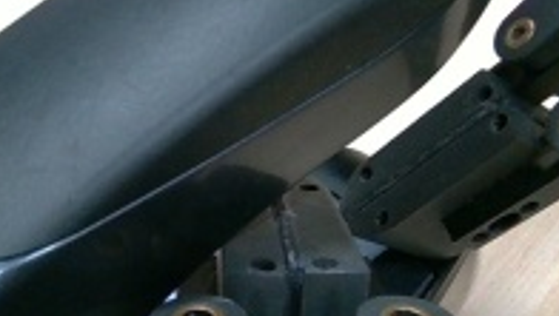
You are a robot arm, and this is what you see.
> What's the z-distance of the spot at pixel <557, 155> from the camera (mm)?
about 103 millimetres
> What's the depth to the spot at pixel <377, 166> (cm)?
about 12.4 centimetres
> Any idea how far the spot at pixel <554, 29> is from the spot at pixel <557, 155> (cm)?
about 2.1 centimetres
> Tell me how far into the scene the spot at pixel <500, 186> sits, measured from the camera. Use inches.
about 4.4 inches
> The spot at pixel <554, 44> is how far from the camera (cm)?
about 10.9 centimetres
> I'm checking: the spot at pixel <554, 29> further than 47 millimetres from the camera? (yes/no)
yes
